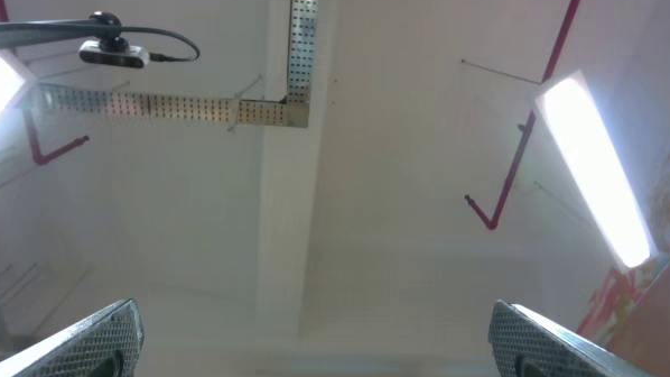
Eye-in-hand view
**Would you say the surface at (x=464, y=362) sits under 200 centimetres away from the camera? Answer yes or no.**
No

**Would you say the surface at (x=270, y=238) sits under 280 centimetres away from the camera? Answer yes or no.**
Yes

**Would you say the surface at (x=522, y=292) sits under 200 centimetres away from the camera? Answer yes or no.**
No

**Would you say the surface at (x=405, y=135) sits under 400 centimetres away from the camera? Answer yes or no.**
Yes

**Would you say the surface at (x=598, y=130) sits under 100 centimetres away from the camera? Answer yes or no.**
No

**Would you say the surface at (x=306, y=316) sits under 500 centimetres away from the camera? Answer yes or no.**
Yes

